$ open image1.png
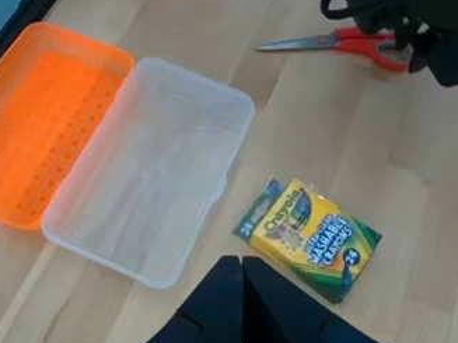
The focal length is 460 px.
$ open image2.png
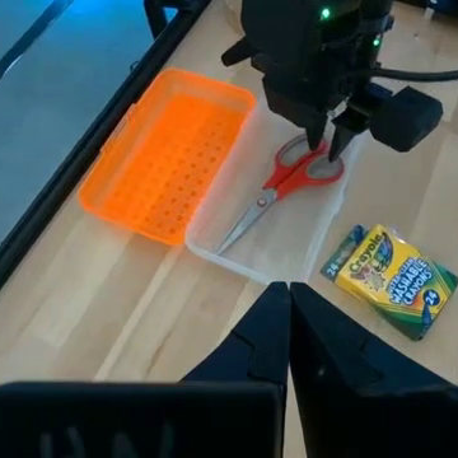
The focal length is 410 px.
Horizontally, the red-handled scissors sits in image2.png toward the right.
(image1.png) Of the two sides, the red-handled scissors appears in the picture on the right.
